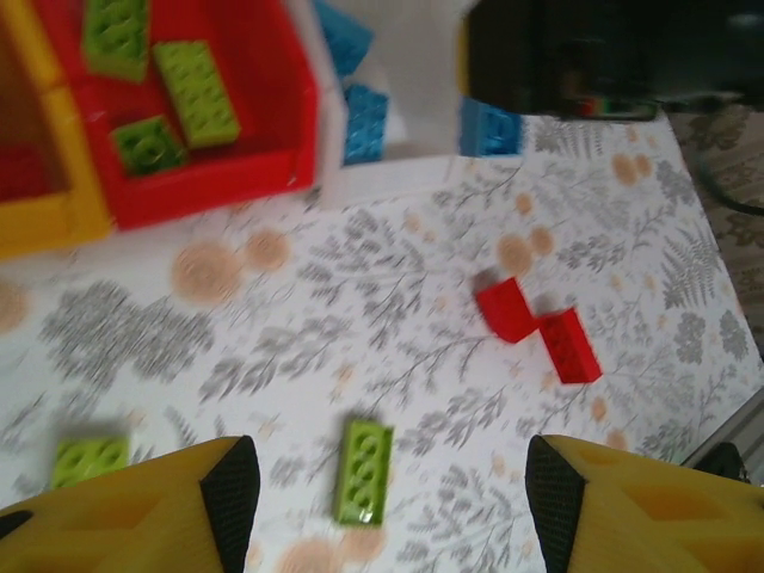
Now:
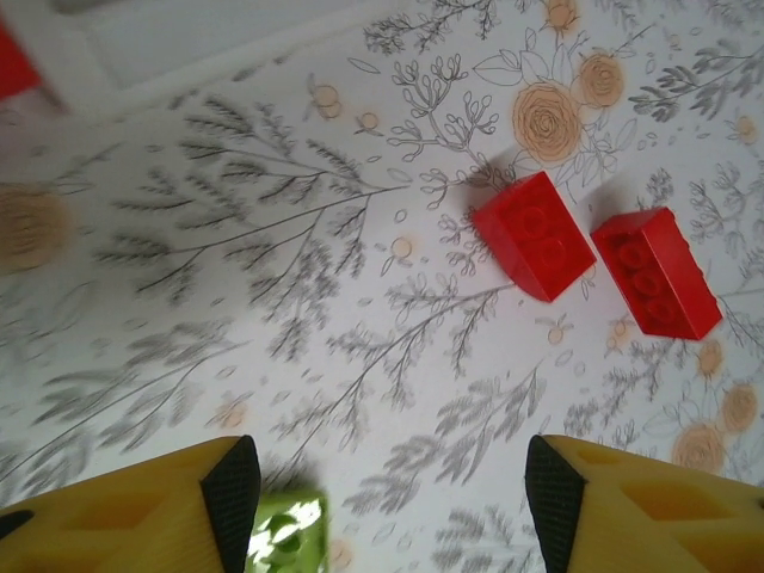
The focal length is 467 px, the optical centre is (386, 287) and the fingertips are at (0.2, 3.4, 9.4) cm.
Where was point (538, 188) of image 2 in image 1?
[511, 285]
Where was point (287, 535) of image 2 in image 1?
[369, 445]
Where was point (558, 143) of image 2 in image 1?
[519, 267]
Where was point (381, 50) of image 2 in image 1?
[438, 205]
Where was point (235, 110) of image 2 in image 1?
[370, 218]
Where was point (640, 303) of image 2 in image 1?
[560, 363]
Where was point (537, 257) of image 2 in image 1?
[509, 318]
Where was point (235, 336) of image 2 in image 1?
[354, 329]
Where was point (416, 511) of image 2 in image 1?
[431, 459]
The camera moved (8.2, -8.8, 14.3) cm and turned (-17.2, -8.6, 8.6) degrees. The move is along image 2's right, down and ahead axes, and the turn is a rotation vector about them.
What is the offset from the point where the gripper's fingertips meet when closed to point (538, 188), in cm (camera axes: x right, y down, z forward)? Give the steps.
Match in image 1: (511, 285)
Lens distortion: small
With the camera's turn undone = (511, 285) rotated by (17.2, 8.6, -8.6) degrees = (586, 109)
Shift in y = 109 - 188 = -79 px
Pixels from centre = 109 - 287 = -178 px
Depth = (focal length × move down - pixels from centre × move ahead) / shift = (467 × (-8.8) - (-178) × 14.3) / (-79) = (-4109.6 - (-2545.4)) / (-79) = -1564.2 / (-79) = 19.8 cm
Right of the camera = (x - centre x) × depth / focal length = (538 - 386) × 19.8 / 467 = 6.4 cm
Down from the camera = (y - centre y) × depth / focal length = (188 - 287) × 19.8 / 467 = -4.2 cm
From the fingertips = (right, down, depth) - fingertips = (6.4, -4.2, 19.8) - (0.2, 3.4, 9.4) = (6.2, -7.6, 10.4) cm
Would closing now pinch that exact spot? no
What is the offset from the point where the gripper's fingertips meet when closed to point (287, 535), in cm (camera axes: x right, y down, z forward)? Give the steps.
Match in image 1: (369, 445)
Lens distortion: small
With the camera's turn undone = (369, 445) rotated by (17.2, 8.6, -8.6) degrees = (451, 296)
Shift in y = 296 - 535 = -239 px
Pixels from centre = 296 - 287 = 9 px
Depth = (focal length × move down - pixels from centre × move ahead) / shift = (467 × (-8.8) - 9 × 14.3) / (-239) = (-4109.6 - 128.7) / (-239) = -4238.3 / (-239) = 17.7 cm
Right of the camera = (x - centre x) × depth / focal length = (287 - 386) × 17.7 / 467 = -3.8 cm
Down from the camera = (y - centre y) × depth / focal length = (535 - 287) × 17.7 / 467 = 9.4 cm
From the fingertips = (right, down, depth) - fingertips = (-3.8, 9.4, 17.7) - (0.2, 3.4, 9.4) = (-4.0, 6.0, 8.3) cm
Would closing now pinch that exact spot? no
